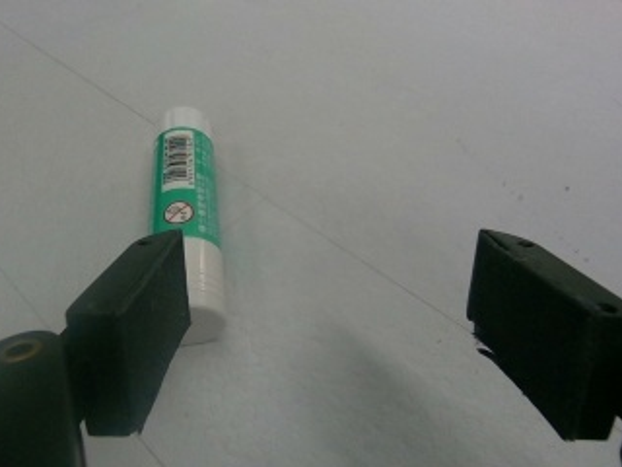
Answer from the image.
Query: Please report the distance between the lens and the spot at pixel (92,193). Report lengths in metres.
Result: around 0.174 metres
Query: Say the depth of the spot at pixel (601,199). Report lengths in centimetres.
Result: around 18.3 centimetres
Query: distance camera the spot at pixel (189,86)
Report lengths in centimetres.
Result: around 22.5 centimetres
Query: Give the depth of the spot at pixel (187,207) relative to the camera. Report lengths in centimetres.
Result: around 13.9 centimetres
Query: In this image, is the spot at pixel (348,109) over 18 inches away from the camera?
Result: no
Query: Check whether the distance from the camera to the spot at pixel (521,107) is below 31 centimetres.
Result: yes
